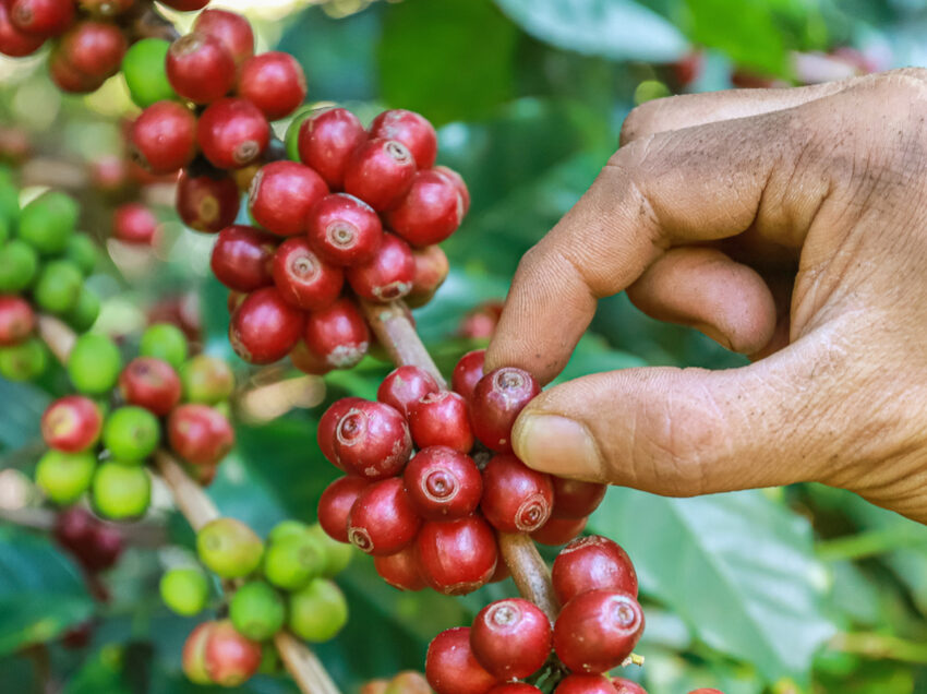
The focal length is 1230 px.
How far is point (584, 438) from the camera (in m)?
0.202
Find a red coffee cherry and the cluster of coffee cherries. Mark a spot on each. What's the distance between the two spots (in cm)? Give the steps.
Red coffee cherry: at (598, 631), depth ≈ 17.5 cm
Cluster of coffee cherries: at (132, 420), depth ≈ 24.4 cm
Gap in the image plane ≈ 8.9 cm
Depth gap = 24.4 - 17.5 = 6.9 cm
Distance = √(gap in the image plane² + depth gap²) = √(8.9² + 6.9²) = 11.3 cm
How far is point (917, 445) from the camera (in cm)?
20.8
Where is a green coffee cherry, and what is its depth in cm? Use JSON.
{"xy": [147, 72], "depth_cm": 22.3}
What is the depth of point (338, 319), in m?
0.217
